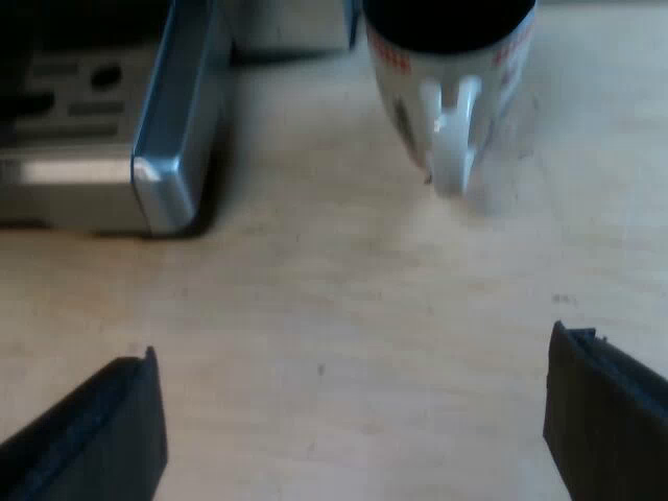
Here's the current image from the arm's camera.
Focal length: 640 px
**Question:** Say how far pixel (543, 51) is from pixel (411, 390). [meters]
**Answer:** I'd say 0.242 m.

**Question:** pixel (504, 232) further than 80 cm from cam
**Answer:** no

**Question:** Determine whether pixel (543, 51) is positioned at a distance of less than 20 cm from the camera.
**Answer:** no

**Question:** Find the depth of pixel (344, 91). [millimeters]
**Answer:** Pixel (344, 91) sits about 422 mm away.

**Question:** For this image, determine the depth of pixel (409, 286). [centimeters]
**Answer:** Depth: 34.4 cm.

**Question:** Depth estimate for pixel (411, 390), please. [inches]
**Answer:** The depth is 12.4 in.

